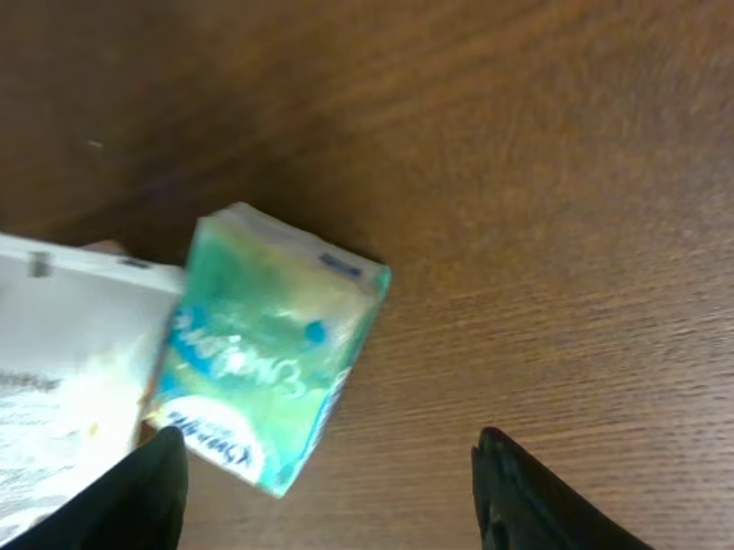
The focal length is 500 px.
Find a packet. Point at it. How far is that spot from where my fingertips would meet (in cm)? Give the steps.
Where the fingertips would meet: at (323, 455), depth ~ 9.5 cm
Packet: at (276, 313), depth ~ 12.8 cm
Forward = object depth - fingertip depth = 12.8 - 9.5 = 3.3 cm
Right of the fingertips ~ -1.2 cm
Down from the fingertips ~ -2.4 cm
Total distance = sqrt(forward**2 + right**2 + down**2) = sqrt(3.3**2 + (-1.2)**2 + (-2.4)**2) = 4.3 cm
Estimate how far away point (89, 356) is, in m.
0.143
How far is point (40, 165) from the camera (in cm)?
18.6
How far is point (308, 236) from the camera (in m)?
0.145
